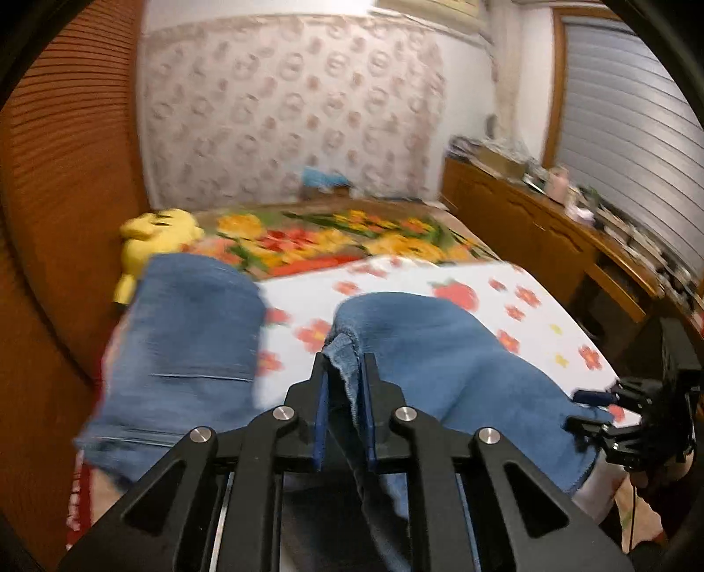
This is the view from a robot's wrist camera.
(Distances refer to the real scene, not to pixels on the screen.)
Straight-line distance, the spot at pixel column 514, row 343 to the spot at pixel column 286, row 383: 31.0 cm.
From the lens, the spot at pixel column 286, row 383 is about 26.5 cm away.
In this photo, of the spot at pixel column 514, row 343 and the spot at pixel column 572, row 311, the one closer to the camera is the spot at pixel column 514, row 343.
